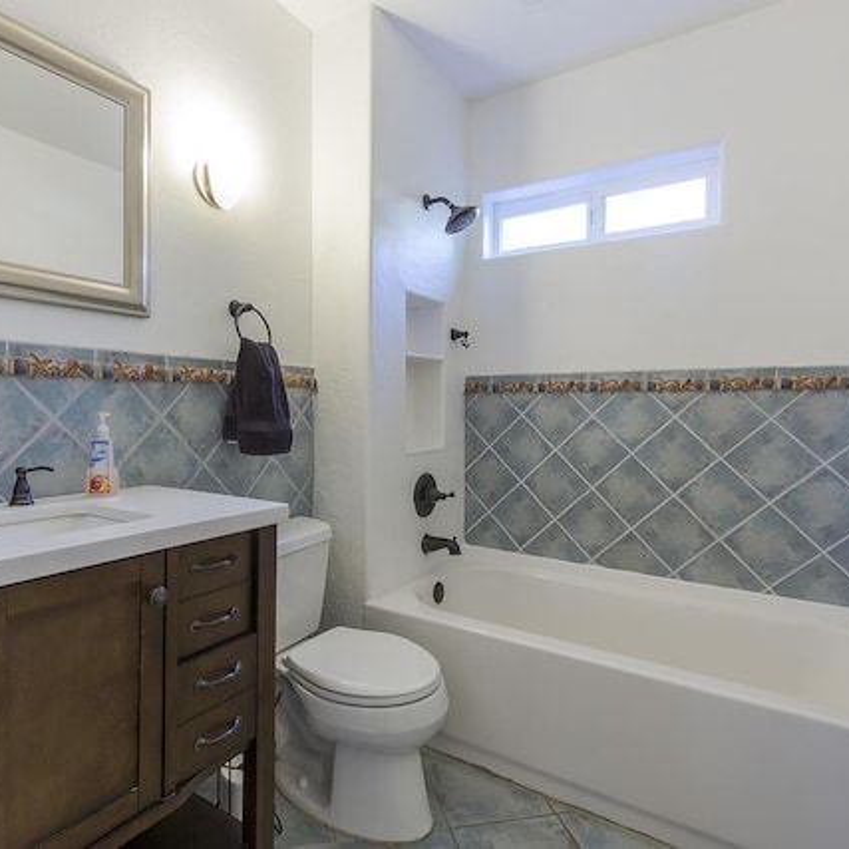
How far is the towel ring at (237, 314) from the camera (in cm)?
184.9
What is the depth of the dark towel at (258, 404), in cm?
176.5
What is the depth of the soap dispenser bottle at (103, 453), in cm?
139.0
